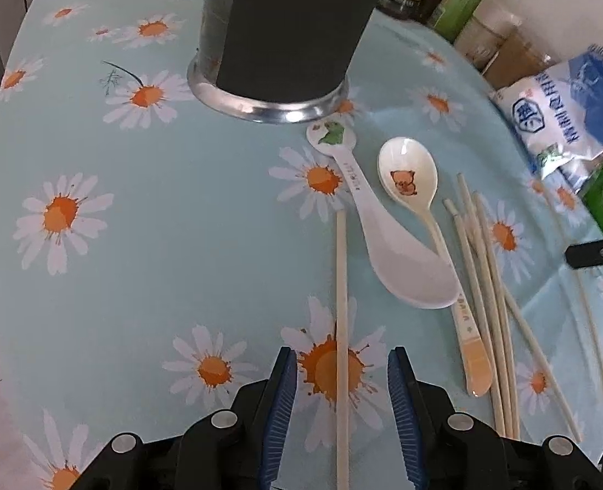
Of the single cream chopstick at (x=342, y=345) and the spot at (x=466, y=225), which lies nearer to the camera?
the single cream chopstick at (x=342, y=345)
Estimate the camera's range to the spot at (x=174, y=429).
11.7 centimetres
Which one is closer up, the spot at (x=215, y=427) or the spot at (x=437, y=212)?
the spot at (x=215, y=427)
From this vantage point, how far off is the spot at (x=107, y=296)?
13.5 centimetres
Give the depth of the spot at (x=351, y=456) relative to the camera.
12.4 centimetres
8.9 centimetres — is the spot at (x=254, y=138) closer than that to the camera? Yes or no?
no
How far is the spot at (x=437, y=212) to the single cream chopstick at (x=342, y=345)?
10.9 centimetres
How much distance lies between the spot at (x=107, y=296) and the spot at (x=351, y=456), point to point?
12.9 centimetres
